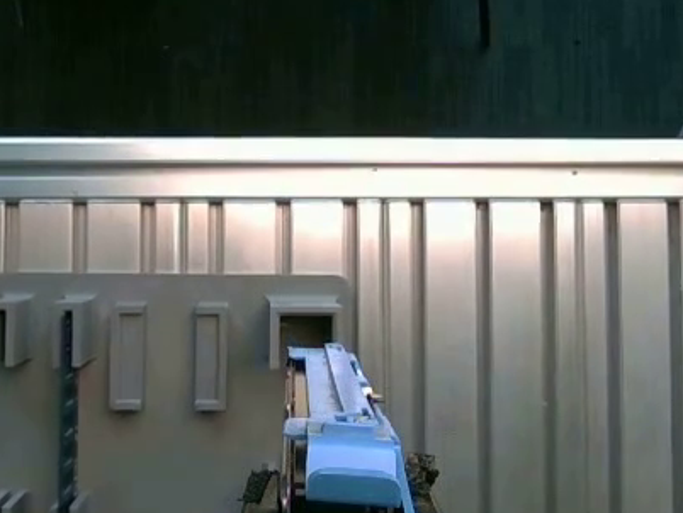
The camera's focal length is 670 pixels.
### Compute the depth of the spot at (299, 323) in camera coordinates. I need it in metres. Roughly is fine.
0.38 metres

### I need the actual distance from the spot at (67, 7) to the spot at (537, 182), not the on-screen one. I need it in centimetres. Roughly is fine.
103 centimetres

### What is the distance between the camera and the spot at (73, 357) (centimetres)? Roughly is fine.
35 centimetres

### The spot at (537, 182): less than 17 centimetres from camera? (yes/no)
No

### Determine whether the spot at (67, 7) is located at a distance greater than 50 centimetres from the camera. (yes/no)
Yes

